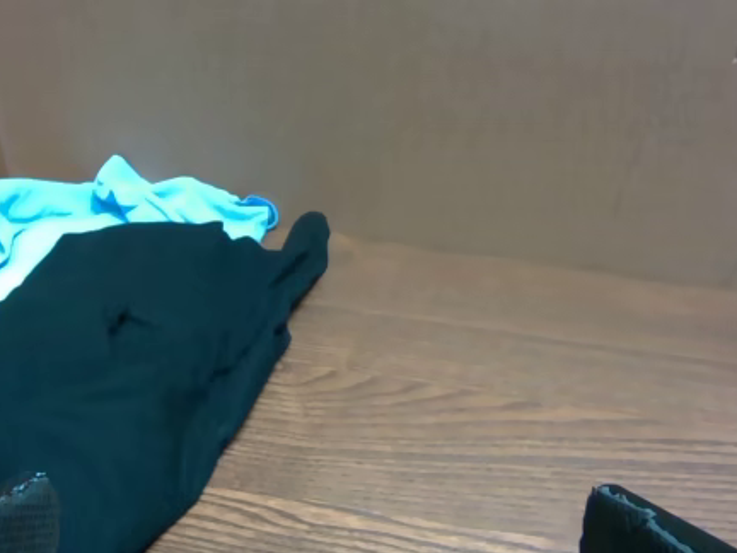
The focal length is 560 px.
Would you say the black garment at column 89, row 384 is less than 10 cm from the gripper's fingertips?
no
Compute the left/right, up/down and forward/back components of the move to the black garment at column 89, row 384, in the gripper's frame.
left by 13.3 cm, down by 10.5 cm, forward by 19.2 cm
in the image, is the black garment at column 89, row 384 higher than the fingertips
yes
